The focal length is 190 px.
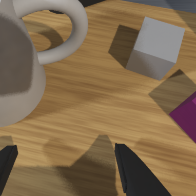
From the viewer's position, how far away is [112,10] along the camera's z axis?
18.2 cm

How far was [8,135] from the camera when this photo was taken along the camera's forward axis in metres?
0.141

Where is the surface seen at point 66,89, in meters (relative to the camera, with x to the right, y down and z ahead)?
(-0.026, -0.007, 0.155)

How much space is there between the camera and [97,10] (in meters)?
0.182

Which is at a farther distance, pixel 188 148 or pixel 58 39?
pixel 58 39

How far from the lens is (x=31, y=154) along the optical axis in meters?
0.138

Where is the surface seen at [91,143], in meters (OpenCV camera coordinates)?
(-0.005, 0.034, 0.143)

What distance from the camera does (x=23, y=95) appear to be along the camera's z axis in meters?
0.121

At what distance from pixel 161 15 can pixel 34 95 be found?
0.450ft

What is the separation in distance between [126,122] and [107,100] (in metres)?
0.022

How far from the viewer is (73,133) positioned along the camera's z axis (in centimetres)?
14.4

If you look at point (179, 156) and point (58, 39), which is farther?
point (58, 39)

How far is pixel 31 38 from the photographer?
0.168 metres

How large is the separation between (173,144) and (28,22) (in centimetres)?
16.0

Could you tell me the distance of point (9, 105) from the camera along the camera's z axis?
4.53 inches

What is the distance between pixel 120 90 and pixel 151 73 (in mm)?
28

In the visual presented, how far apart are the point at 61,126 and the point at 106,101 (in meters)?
0.040

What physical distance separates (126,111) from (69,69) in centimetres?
5.8

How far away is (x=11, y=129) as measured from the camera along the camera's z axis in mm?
142

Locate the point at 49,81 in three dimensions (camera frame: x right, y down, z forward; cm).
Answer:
(-4.0, -1.3, 15.6)
